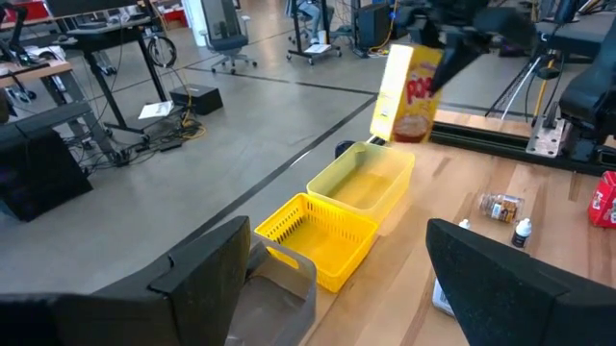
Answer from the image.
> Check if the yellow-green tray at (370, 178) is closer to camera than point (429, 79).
No
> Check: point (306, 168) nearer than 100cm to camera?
No
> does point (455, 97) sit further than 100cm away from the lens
Yes
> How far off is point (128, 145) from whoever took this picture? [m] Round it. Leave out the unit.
2.81
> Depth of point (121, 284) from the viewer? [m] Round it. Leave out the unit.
0.06
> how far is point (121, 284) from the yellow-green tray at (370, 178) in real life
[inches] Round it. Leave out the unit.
23
